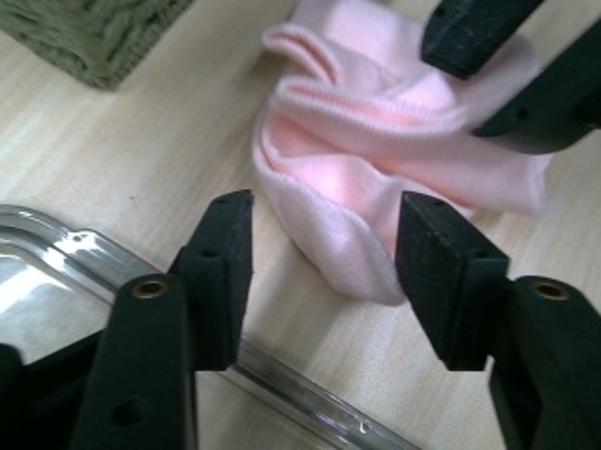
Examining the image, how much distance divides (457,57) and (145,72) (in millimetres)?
102

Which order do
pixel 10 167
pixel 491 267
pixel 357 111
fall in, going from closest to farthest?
pixel 491 267
pixel 357 111
pixel 10 167

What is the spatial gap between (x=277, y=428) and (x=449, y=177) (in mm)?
89

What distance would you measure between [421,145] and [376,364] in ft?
0.226

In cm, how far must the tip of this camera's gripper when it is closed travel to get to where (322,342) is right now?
3.9

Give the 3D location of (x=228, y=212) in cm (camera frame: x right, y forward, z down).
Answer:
(-1.5, 8.5, -0.3)

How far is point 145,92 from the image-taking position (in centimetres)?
14.0

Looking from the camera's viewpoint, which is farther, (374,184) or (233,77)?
(233,77)

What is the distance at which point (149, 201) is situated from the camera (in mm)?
131

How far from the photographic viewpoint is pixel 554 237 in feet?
0.487

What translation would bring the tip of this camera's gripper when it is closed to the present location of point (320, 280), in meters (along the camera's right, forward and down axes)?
(-0.003, 0.021, 0.016)

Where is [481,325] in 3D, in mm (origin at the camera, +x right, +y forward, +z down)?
(31, 70, 17)

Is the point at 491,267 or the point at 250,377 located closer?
the point at 491,267

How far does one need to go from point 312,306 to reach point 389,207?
4.3 cm

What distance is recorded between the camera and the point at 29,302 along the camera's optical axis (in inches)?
4.67

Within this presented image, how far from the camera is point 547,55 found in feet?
0.551

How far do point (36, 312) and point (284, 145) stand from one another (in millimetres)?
87

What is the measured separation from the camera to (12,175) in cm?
12.7

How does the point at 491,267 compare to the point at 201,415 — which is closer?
the point at 491,267

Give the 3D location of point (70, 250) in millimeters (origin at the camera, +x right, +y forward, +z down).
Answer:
(-70, 123, 8)

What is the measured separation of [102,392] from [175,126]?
0.107m

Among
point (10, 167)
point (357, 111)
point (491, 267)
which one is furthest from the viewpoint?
point (10, 167)

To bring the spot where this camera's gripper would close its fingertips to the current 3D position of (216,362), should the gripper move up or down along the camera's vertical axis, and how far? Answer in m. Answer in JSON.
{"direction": "down", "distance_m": 0.022}

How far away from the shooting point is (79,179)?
5.11 inches

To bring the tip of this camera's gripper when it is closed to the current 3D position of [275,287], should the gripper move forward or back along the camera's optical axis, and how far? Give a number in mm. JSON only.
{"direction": "forward", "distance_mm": 18}

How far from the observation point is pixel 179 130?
13.8 centimetres

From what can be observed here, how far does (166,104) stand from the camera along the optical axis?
0.459 ft
